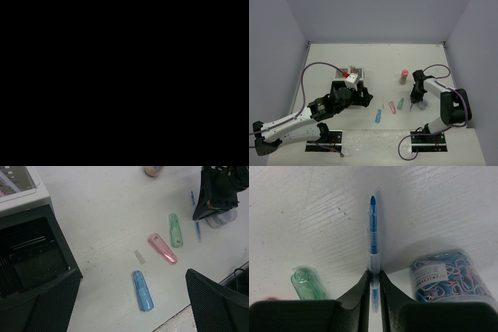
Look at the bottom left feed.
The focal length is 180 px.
How far is the green capsule at (175, 230) from me, looking through this camera?
=> about 42.9 centimeters
Quick one: is the pink capsule at (163, 249) under 1 centimeter wide? Reply YES or NO.
=> NO
Quick one: is the blue capsule at (142, 296) under 1 centimeter wide? Reply YES or NO.
=> NO
What is the longest dimension of the pink capsule at (163, 249)?
=> about 8.7 centimeters
How long is the blue capsule at (142, 296) in actual size?
=> about 8.5 centimeters
